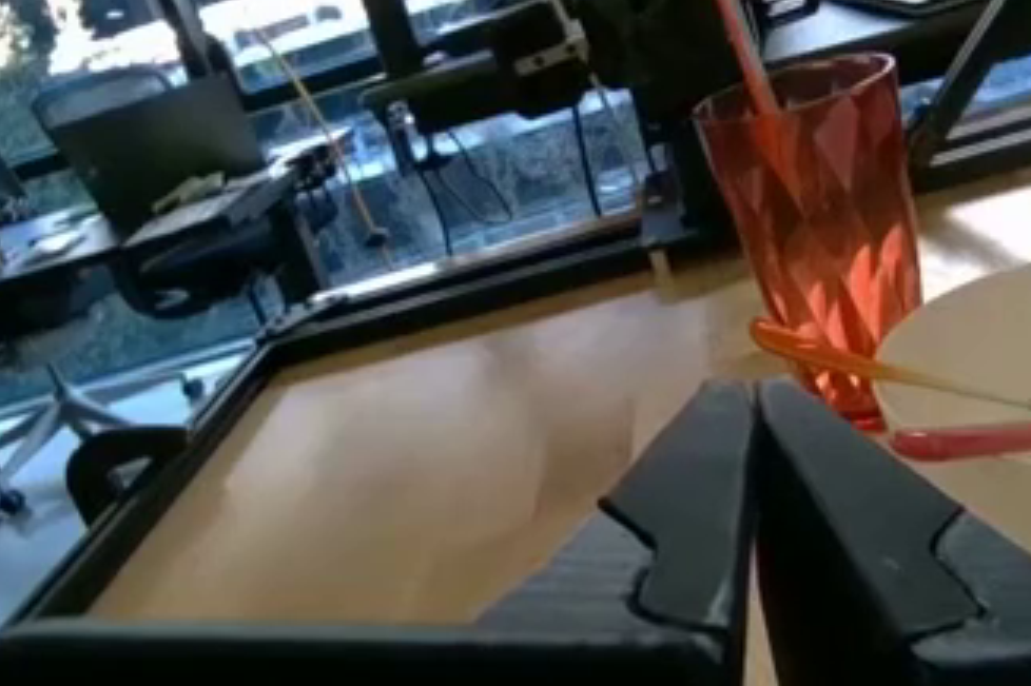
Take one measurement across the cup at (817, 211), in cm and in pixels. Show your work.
Physical span ≈ 8.0 cm
Edge pixels: (734, 226), (912, 196)
Span in the image = √((912 − 734)² + (226 − 196)²) = 181 px
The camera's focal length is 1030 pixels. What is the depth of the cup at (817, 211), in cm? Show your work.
Distance from the camera = focal length × physical span / span in the image = 1030 × 8.0 / 181 = 45.5 cm
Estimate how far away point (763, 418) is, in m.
0.092
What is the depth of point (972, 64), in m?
0.732
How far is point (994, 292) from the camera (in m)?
0.408
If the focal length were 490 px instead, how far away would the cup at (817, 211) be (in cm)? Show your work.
Distance from the camera = focal length × physical span / span in the image = 490 × 8.0 / 181 = 21.7 cm
